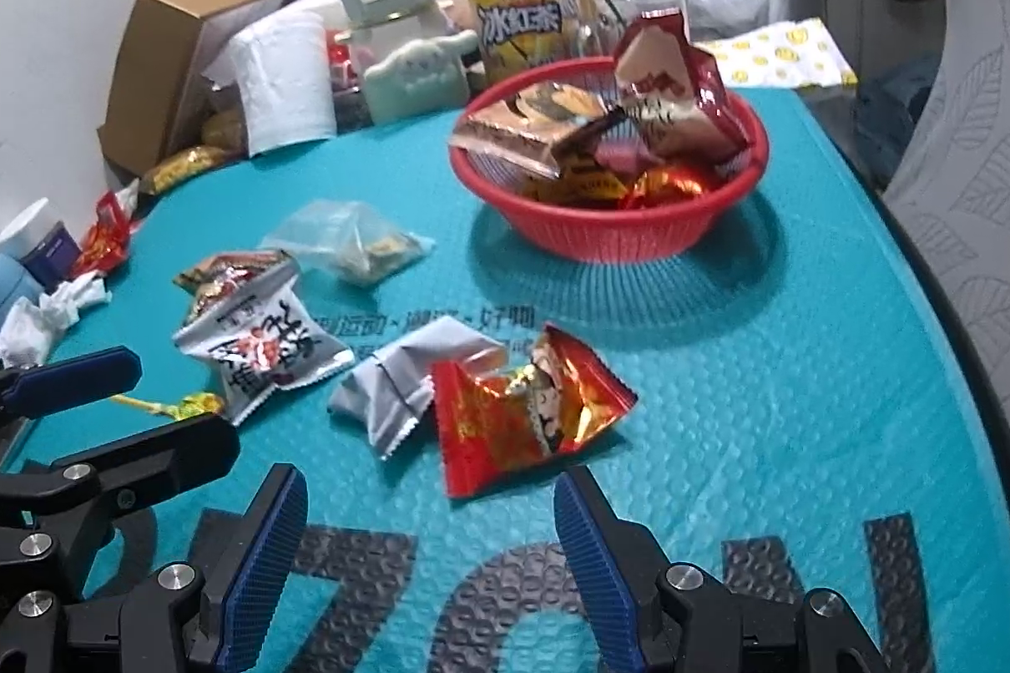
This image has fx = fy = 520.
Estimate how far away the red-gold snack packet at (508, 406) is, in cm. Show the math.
Real span ≈ 7.1 cm
Endpoints: (439, 436), (604, 365)
Span in pixels = √((604 − 439)² + (436 − 365)²) = 180 px
Distance from the camera = focal length × real span / span in pixels = 520 × 7.1 / 180 = 20.5 cm
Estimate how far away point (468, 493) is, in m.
0.191
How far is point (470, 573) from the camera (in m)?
0.173
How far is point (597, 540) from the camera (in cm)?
8.8
